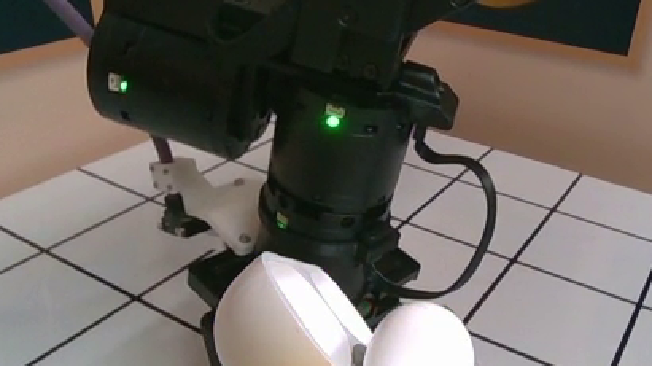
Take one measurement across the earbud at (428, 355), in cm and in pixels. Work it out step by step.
Real size ≈ 1.5 cm
Edge pixels: (364, 355), (474, 355)
Size in the image = 474 − 364 = 110 px
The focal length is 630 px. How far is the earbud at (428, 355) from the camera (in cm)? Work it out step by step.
Distance = focal length × real size ÷ size in the image = 630 × 1.5 ÷ 110 = 8.6 cm
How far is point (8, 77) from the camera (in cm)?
52.1
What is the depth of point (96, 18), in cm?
57.6
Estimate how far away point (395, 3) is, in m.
0.198
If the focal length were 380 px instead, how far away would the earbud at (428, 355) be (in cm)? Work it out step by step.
Distance = focal length × real size ÷ size in the image = 380 × 1.5 ÷ 110 = 5.2 cm
